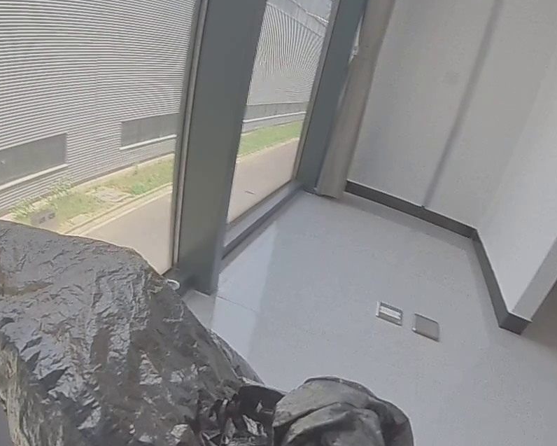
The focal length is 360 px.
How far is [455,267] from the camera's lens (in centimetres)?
209.8

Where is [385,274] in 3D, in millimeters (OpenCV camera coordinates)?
(545, 247, 1788)

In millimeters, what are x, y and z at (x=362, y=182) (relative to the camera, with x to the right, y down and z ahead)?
(645, -326, 2831)

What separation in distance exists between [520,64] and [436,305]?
73.19 inches

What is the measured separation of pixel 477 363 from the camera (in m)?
1.27

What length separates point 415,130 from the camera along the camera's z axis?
2587 millimetres

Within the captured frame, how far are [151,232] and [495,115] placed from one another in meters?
2.43

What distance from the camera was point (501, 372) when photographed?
1.24m

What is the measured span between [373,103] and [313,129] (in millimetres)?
502

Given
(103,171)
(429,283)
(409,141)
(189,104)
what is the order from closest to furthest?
(103,171), (189,104), (429,283), (409,141)

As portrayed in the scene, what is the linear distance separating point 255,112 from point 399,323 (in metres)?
1.11

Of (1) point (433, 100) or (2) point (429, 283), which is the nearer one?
(2) point (429, 283)

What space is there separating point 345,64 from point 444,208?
1.29 metres

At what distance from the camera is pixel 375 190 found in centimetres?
282.1

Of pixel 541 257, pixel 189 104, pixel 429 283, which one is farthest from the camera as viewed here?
pixel 429 283

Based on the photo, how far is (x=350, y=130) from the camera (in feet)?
8.10

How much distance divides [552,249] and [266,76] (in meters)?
1.48

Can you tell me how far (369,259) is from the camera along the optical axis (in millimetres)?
1890

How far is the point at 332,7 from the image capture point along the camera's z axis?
7.231 feet

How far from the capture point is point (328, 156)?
255.6 cm

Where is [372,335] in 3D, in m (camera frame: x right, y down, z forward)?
(0.360, 0.416, 1.304)

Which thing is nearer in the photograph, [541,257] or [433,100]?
[541,257]
